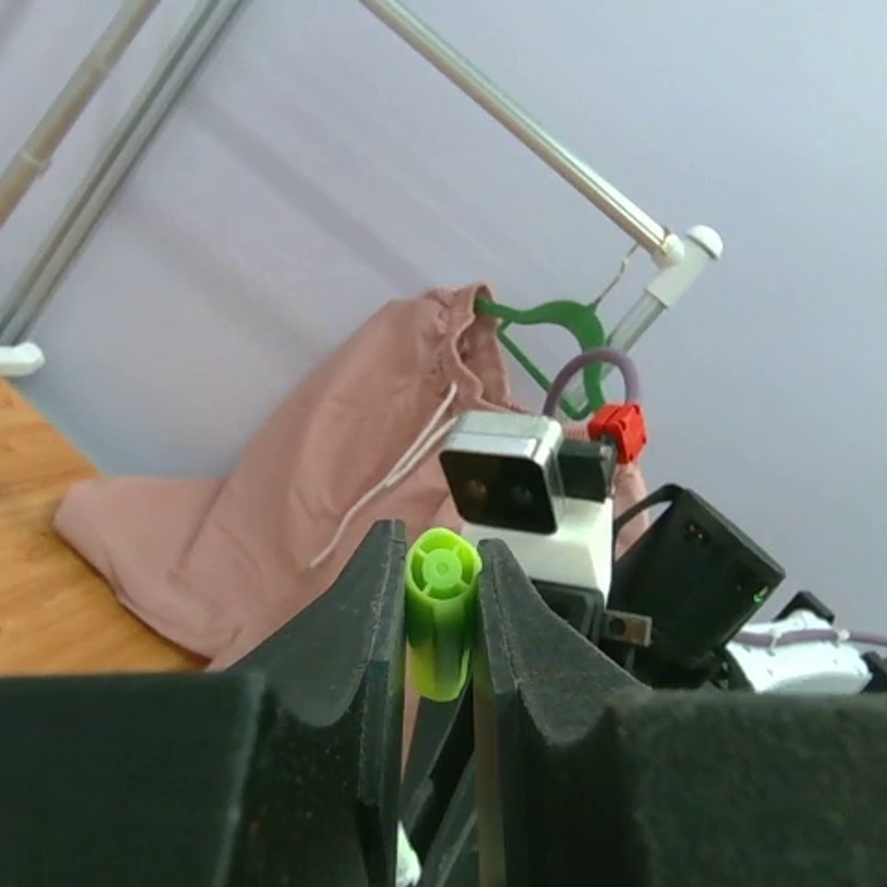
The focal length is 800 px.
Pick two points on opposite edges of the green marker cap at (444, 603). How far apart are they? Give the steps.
True size ≈ 2.9 cm
Endpoints: (444, 529), (444, 703)
Apparent size = 703 - 529 = 174 px
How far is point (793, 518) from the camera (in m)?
0.79
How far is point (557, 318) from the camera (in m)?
0.64
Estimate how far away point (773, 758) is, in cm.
3.2
